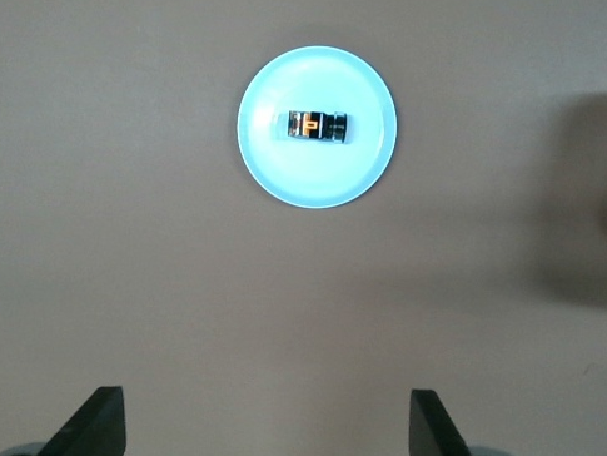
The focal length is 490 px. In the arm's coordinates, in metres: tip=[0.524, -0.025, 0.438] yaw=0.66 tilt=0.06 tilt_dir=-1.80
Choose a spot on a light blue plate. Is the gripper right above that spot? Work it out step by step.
Light blue plate: pixel (309, 173)
Going straight down, the gripper lands at: (307, 236)
Offset right in the image ≈ 0.004 m
Offset up in the image ≈ 0.078 m
Image right, in the arm's axes = (cos(yaw), sin(yaw)) = (cos(0.66), sin(0.66)) = (0.790, 0.613)
Image up, in the arm's axes = (-sin(yaw), cos(yaw)) = (-0.613, 0.790)
Move = offset right × image right + offset up × image up = 0.004 × (0.790, 0.613) + 0.078 × (-0.613, 0.790) = (-0.045, 0.064) m
New position = tip + move = (0.524, -0.025) + (-0.045, 0.064) = (0.479, 0.039) m
Length of the move = √((-0.045)² + 0.064²) = 0.078 m
Lined up (within 0.02 m)? 0.078 ≥ 0.02, so no
